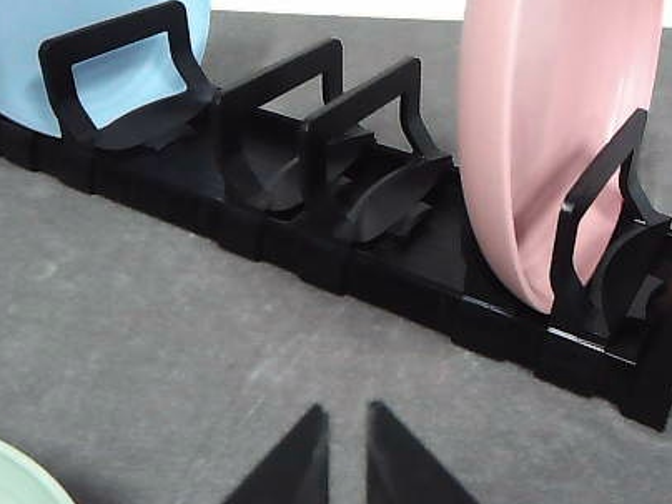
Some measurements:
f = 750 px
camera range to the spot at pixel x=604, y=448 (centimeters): 27
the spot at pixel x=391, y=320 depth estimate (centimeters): 33
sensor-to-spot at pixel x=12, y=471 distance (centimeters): 23
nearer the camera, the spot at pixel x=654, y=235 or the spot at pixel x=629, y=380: spot at pixel x=629, y=380
